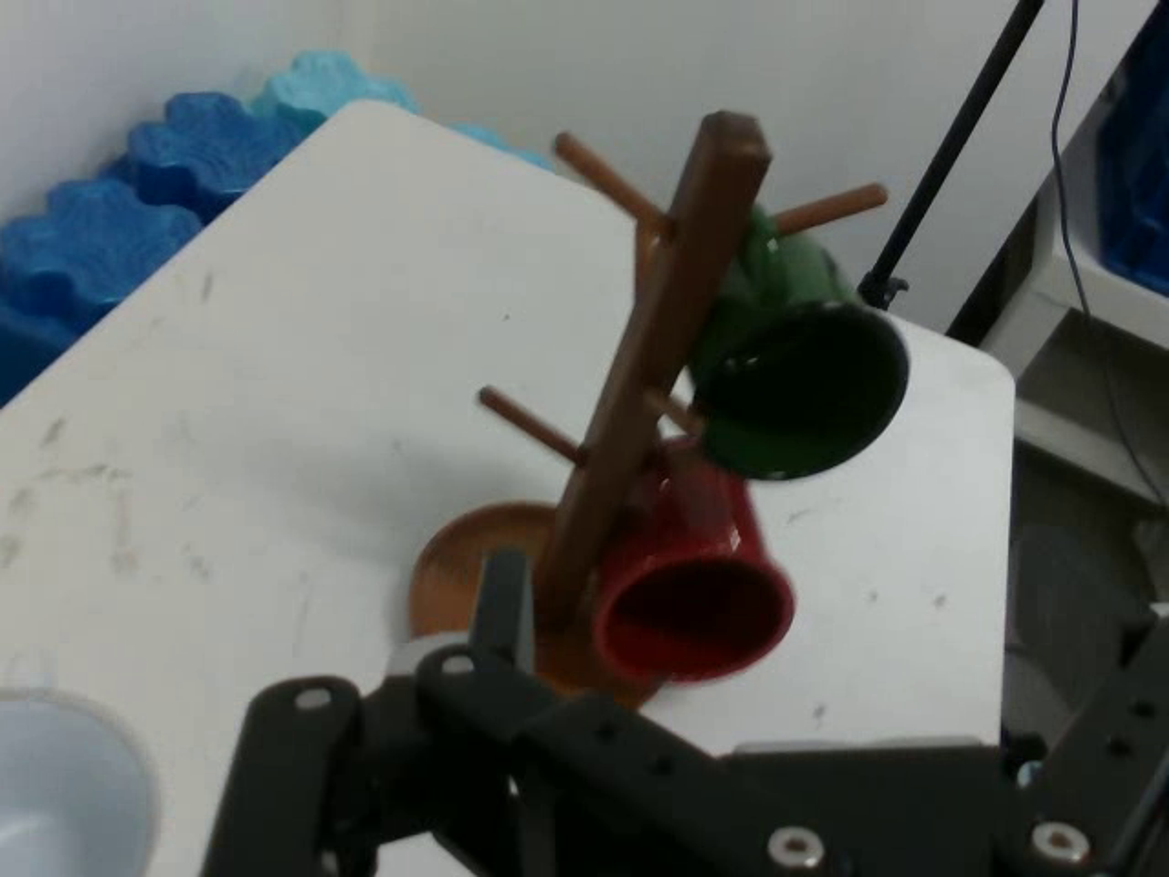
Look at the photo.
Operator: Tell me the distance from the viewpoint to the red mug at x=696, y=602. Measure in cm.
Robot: Roughly 58.1 cm.
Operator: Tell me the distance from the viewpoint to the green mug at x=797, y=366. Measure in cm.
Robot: Roughly 46.1 cm.
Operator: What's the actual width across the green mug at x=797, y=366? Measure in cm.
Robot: Roughly 8.7 cm.
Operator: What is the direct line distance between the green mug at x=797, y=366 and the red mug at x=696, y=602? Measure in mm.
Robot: Roughly 170 mm.
